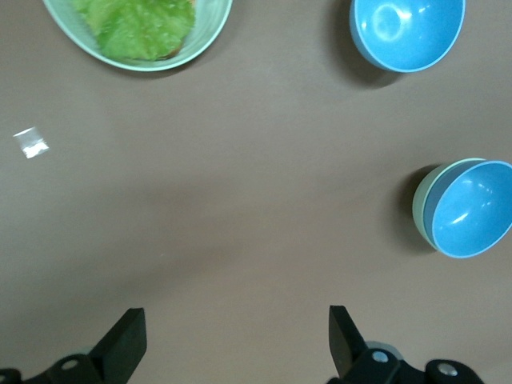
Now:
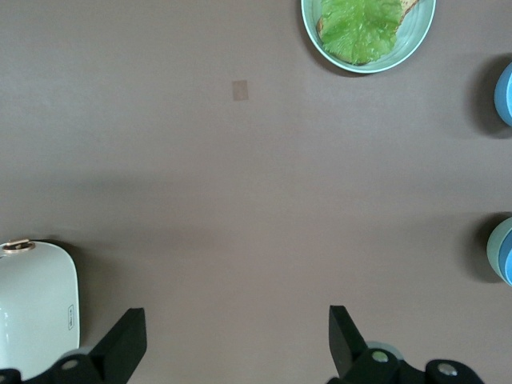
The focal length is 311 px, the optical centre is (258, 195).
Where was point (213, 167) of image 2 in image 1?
[44, 247]
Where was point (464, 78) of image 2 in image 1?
[312, 28]
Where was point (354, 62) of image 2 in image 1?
[155, 58]
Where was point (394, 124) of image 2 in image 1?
[249, 114]
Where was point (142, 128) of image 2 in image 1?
out of view
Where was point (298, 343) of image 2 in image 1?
out of view
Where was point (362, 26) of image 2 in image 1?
[140, 7]
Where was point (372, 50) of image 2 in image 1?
[166, 35]
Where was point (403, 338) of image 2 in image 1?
hidden
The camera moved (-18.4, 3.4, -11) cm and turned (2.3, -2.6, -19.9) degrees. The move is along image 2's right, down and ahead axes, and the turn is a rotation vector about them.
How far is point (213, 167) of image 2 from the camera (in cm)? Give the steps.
Same point in image 1: (44, 247)
Lens distortion: small
Corrected for the turn = (44, 247) rotated by (-2.3, 2.6, 19.9) degrees = (57, 186)
Disparity in x = 57 - 213 = -156 px
Pixels from centre = 57 - 258 = -201 px
Depth = (focal length * move right - pixels from centre * move ahead) / disparity = (311 * (-18.4) - (-201) * (-11)) / (-156) = (-5722.4 - 2211) / (-156) = -7933.4 / (-156) = 50.9 cm
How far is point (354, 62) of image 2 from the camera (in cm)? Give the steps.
Same point in image 1: (155, 58)
Lens distortion: small
Corrected for the turn = (155, 58) rotated by (-2.3, 2.6, 19.9) degrees = (221, 50)
Disparity in x = 221 - 354 = -133 px
Pixels from centre = 221 - 258 = -37 px
Depth = (focal length * move right - pixels from centre * move ahead) / disparity = (311 * (-18.4) - (-37) * (-11)) / (-133) = (-5722.4 - 407) / (-133) = -6129.4 / (-133) = 46.1 cm
